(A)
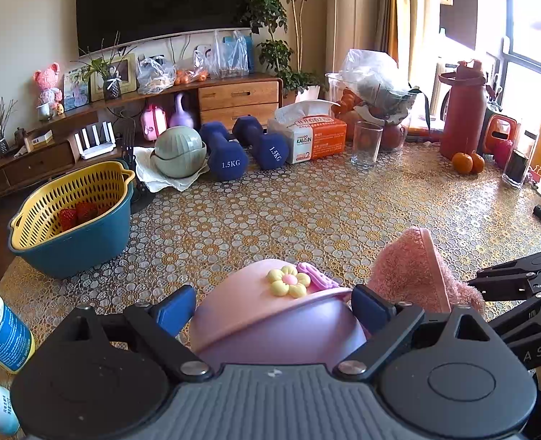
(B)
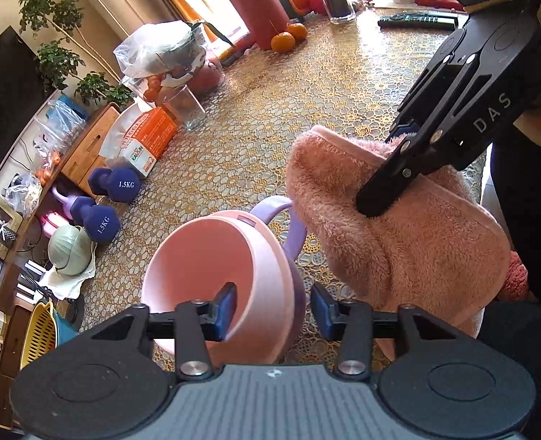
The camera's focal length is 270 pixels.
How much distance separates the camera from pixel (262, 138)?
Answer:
14 in
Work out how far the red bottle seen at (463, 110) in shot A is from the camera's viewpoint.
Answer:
19 in
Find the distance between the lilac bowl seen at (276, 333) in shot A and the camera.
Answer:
4 in
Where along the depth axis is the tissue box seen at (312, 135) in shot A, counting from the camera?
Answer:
19 in
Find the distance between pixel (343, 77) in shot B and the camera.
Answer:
14 in
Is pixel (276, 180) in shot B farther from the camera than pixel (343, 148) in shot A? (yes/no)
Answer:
no
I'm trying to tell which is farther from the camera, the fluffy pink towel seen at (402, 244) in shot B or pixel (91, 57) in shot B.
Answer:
pixel (91, 57) in shot B
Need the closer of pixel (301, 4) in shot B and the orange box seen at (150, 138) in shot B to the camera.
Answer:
the orange box seen at (150, 138) in shot B
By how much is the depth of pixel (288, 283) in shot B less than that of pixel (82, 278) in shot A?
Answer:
5 in
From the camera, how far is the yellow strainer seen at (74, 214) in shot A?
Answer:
13 in
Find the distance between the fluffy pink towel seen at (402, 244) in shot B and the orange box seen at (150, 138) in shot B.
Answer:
18 in
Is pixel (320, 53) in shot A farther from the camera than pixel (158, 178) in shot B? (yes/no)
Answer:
yes
